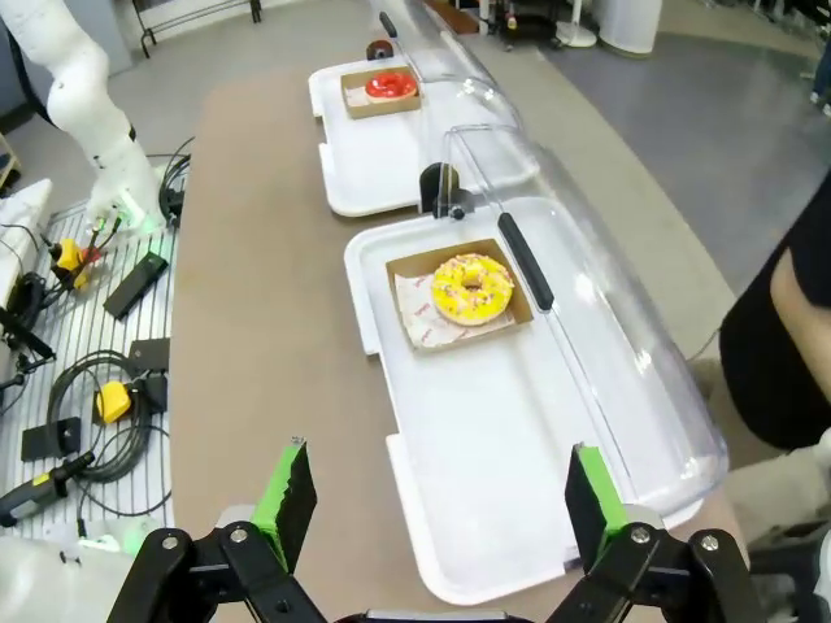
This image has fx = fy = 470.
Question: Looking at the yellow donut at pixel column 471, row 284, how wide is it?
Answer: Something like 9.2 centimeters.

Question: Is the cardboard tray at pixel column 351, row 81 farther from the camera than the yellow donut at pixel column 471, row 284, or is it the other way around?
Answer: The cardboard tray is the farther one.

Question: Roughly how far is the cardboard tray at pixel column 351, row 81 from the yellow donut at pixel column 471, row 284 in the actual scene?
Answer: I get 54.4 centimeters.

